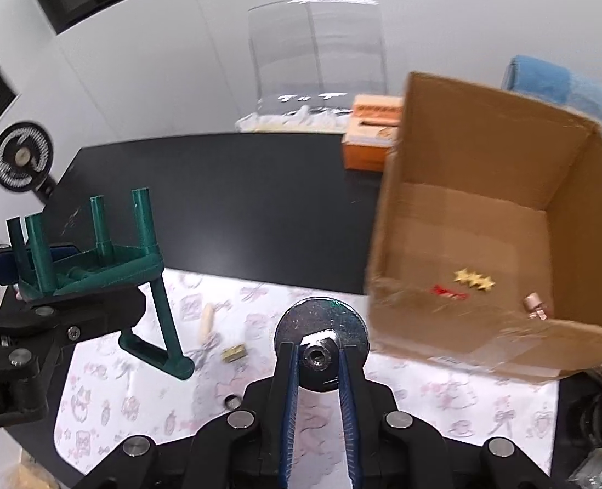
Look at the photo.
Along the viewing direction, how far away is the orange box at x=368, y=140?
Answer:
52.2 centimetres
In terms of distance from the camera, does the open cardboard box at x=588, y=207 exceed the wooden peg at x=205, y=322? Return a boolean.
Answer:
false
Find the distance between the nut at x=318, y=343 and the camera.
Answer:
12.3 centimetres
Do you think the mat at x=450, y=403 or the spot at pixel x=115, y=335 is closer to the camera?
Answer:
the mat at x=450, y=403
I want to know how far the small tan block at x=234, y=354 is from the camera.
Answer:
44.1 centimetres
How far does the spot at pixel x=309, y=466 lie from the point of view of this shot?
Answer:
35.8 centimetres
